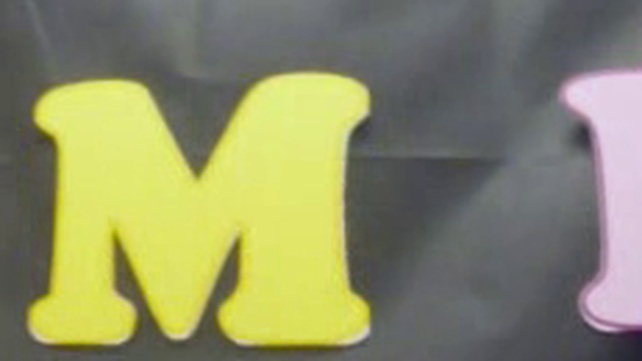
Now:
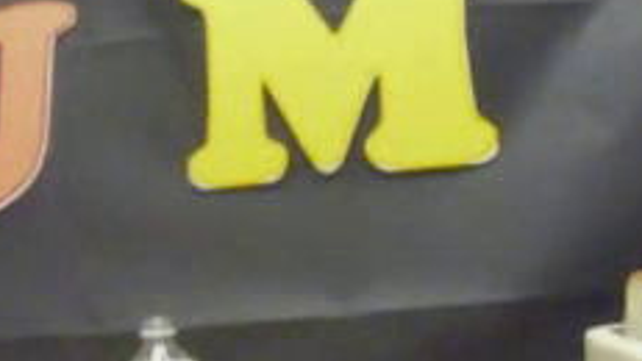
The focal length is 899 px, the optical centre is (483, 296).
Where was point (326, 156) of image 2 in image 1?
[176, 321]
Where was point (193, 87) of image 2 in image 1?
[40, 225]
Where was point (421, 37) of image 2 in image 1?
[292, 191]
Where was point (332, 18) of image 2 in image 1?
[195, 159]
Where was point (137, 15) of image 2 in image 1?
out of view
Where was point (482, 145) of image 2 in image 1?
[349, 324]
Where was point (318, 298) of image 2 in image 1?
out of view
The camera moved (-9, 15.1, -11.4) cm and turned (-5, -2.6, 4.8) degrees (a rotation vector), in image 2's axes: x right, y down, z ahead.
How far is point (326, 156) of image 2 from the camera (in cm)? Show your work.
Match in image 1: (176, 321)
Lens distortion: too large to triangulate
Depth by eye ≈ 94.5 cm
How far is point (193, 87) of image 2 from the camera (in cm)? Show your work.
Match in image 1: (40, 225)
Lens distortion: too large to triangulate
Depth by eye ≈ 93.1 cm
